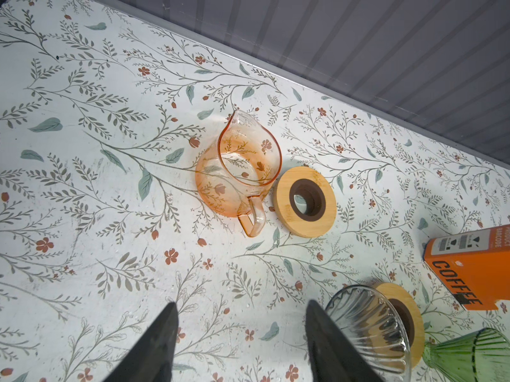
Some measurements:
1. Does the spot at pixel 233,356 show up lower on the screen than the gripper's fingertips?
yes
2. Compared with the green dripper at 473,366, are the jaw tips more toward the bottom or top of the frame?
top
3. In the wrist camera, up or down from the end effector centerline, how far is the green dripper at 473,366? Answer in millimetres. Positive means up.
-194
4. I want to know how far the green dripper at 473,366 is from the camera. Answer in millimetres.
248
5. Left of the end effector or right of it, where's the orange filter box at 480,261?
right
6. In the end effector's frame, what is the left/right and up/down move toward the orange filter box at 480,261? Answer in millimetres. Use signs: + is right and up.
[356, -141]
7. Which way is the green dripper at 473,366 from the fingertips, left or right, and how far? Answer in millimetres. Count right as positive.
271
